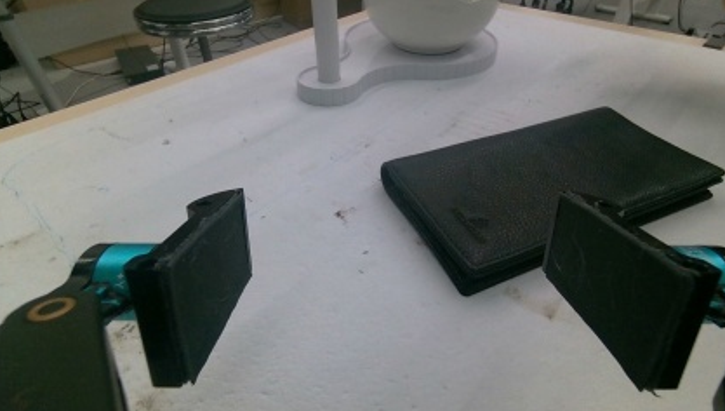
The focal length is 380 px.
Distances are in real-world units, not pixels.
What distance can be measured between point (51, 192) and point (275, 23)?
2.639 metres

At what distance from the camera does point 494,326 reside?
0.551 ft

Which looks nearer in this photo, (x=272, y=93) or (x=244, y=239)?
(x=244, y=239)

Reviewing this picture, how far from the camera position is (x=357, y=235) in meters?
0.210

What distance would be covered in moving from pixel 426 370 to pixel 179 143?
9.30 inches

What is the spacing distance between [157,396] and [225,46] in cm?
238.3

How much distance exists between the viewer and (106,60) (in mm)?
2050

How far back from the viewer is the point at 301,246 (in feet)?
0.669

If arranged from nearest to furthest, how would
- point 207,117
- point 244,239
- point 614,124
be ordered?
1. point 244,239
2. point 614,124
3. point 207,117

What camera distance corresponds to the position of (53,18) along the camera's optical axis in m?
1.389

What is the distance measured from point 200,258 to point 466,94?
316 millimetres

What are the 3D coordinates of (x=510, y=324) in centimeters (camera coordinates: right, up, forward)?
(6.6, -5.3, 16.8)

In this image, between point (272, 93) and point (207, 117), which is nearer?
point (207, 117)

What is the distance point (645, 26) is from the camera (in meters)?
2.649

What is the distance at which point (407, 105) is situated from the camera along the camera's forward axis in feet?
1.070

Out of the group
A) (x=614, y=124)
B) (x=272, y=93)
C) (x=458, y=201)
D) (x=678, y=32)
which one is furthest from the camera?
(x=678, y=32)

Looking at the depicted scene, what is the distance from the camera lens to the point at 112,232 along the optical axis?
0.211m

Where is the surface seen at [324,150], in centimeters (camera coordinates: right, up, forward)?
(-2.8, 4.0, 27.4)

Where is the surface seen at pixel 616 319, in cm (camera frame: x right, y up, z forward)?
(5.3, -2.4, 7.8)

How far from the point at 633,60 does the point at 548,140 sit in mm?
259

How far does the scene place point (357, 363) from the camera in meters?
0.155

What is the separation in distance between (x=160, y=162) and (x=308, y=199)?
0.115 meters

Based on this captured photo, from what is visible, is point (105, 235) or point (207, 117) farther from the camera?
point (207, 117)
